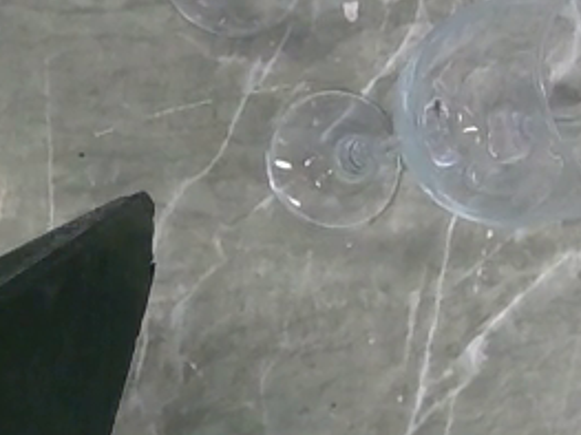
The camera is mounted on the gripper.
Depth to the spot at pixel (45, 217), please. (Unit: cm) about 37 cm
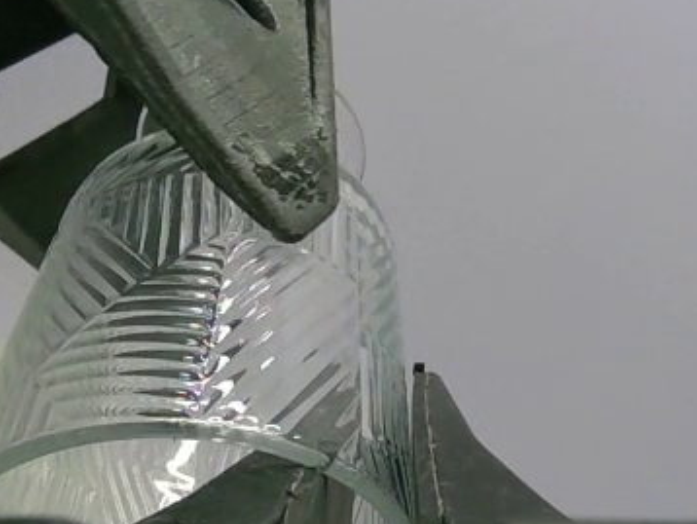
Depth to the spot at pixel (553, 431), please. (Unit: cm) about 53 cm
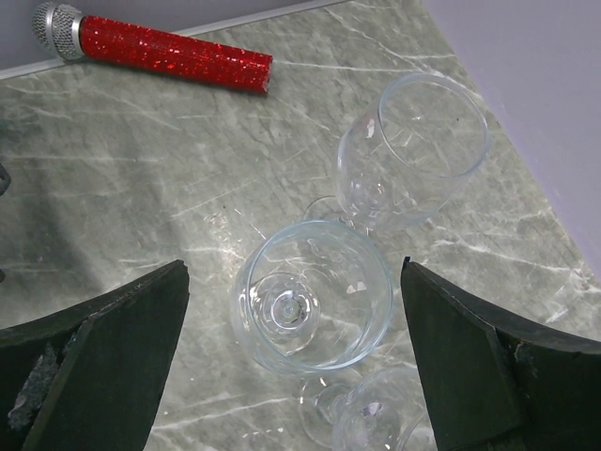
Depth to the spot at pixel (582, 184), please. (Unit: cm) about 40 cm
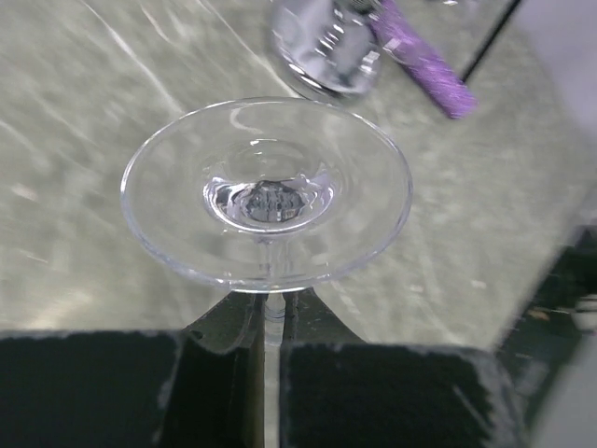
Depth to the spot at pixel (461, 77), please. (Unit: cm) about 55 cm
